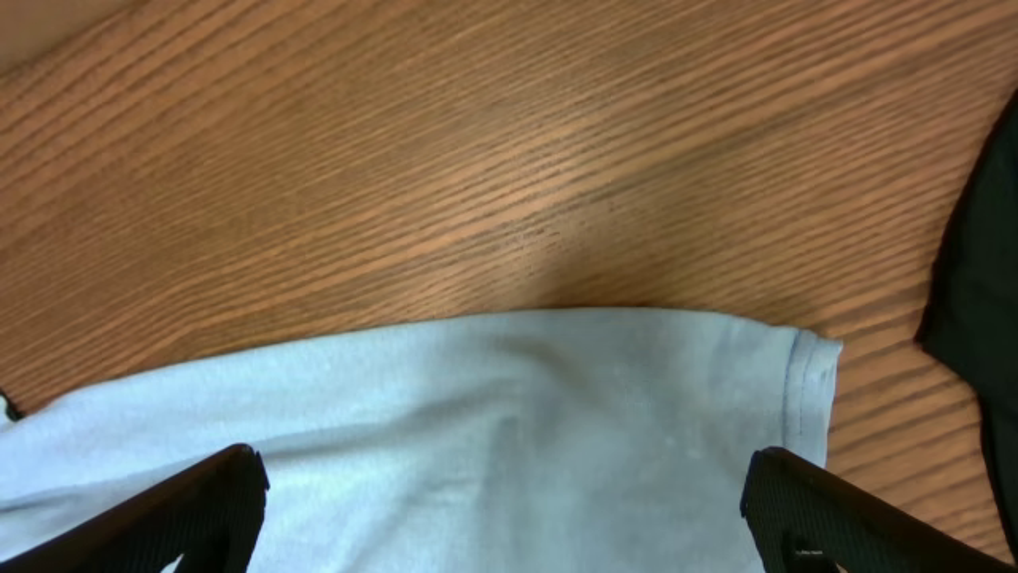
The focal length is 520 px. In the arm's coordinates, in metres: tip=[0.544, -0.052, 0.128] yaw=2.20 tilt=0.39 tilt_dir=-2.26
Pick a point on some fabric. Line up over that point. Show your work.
Fabric: at (517, 440)
Going straight down, the gripper lands at: (536, 349)
Offset right in the picture: about -0.008 m
Offset up in the picture: about -0.040 m
Picture right, in the arm's axes = (cos(yaw), sin(yaw)) = (cos(2.20), sin(2.20)) = (-0.589, 0.808)
Picture up, in the arm's axes = (-sin(yaw), cos(yaw)) = (-0.808, -0.589)
Move = offset right * picture right + offset up * picture up = -0.008 * (-0.589, 0.808) + (-0.040) * (-0.808, -0.589) = (0.037, 0.017) m
Target = tip + move = (0.544, -0.052) + (0.037, 0.017) = (0.581, -0.035) m
Length of the move = sqrt(0.037^2 + 0.017^2) = 0.041 m
Lined up before the move (within 0.02 m)? 0.041 >= 0.02, so no
